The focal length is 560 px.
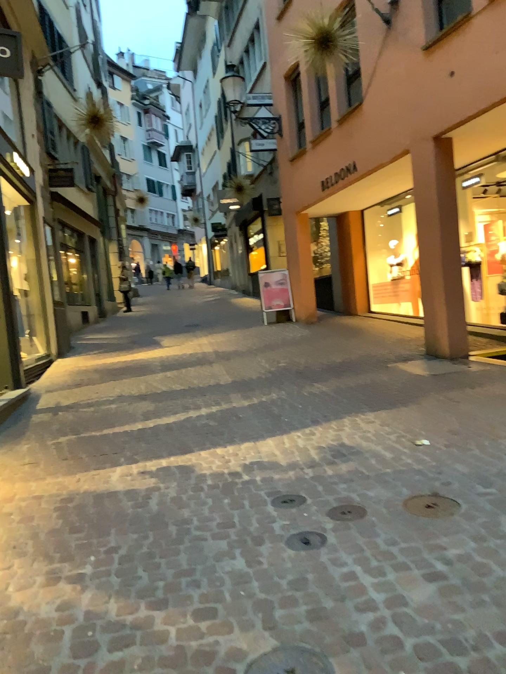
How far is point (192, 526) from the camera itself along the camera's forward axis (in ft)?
9.16

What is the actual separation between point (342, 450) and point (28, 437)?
2.64 metres

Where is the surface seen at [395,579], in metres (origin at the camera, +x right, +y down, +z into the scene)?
(0.57, 0.99, 2.21)

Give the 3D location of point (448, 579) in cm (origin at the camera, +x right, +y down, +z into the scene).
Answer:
(76, 97, 217)

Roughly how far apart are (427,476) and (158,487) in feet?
5.17

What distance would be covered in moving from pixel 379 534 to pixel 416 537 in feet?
0.54

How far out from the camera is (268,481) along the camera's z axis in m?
3.33

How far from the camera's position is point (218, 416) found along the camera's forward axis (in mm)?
4844

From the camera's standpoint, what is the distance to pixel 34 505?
3.21 meters

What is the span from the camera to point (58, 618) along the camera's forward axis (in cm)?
210

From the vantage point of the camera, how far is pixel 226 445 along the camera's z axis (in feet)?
13.4

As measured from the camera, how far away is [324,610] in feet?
6.74

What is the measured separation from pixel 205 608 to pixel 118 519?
990 mm

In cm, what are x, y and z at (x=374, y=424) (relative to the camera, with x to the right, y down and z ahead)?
(94, 72, 428)

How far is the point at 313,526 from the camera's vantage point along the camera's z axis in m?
2.71

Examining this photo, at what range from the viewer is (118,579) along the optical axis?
7.70ft
